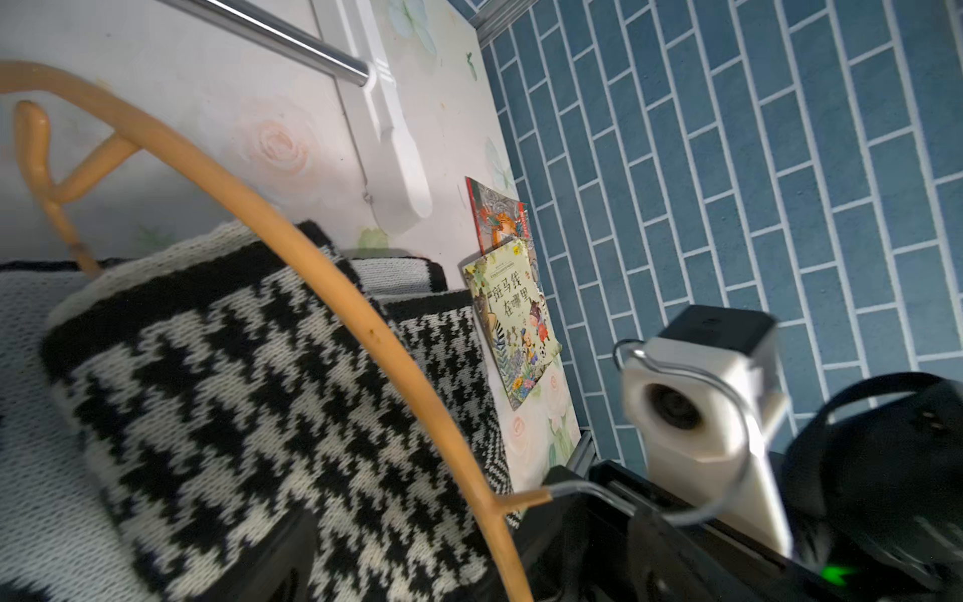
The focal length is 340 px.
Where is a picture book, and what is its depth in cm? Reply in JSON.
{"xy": [509, 302], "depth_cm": 46.4}
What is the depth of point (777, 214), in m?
0.46
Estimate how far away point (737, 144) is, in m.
0.47
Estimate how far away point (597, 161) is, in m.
0.57
